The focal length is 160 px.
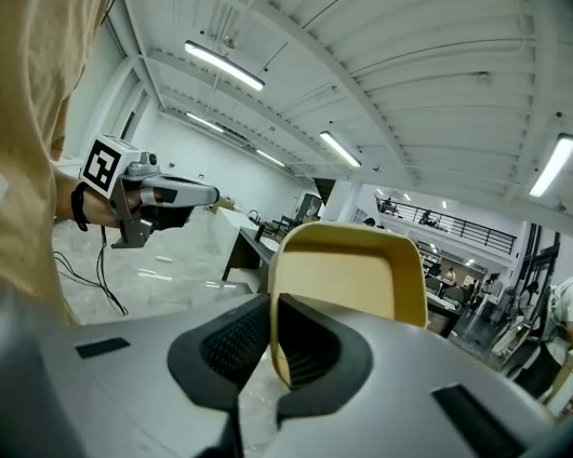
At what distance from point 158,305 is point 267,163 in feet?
17.598

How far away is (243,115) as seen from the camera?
3.403m

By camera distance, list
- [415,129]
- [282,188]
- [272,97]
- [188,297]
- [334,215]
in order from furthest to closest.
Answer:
1. [282,188]
2. [334,215]
3. [272,97]
4. [415,129]
5. [188,297]

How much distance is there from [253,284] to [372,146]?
3114 mm

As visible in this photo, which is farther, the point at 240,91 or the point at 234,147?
the point at 234,147

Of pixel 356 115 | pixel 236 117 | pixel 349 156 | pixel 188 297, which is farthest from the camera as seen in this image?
pixel 236 117

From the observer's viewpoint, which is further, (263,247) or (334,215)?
(334,215)

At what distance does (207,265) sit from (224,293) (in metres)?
0.609

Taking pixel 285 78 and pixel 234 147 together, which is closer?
pixel 285 78

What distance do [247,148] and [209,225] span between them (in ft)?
9.903

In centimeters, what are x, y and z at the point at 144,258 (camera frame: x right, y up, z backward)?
(-167.5, -38.9, -155.6)

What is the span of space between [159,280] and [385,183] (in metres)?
4.708

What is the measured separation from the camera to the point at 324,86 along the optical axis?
1710mm

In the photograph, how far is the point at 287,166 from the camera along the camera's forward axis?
5.647 meters

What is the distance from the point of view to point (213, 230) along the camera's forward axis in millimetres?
3472

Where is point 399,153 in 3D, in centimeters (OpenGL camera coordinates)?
(193.3, 123.1, -230.0)

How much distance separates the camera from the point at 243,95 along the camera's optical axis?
2.447m

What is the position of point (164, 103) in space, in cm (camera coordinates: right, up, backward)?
(-373.2, 381.0, -340.8)

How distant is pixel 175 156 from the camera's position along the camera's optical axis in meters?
4.614

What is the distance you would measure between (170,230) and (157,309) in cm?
191.5

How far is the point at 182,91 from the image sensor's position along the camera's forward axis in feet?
9.164

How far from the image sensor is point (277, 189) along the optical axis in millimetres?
6024

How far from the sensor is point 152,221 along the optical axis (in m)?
0.200
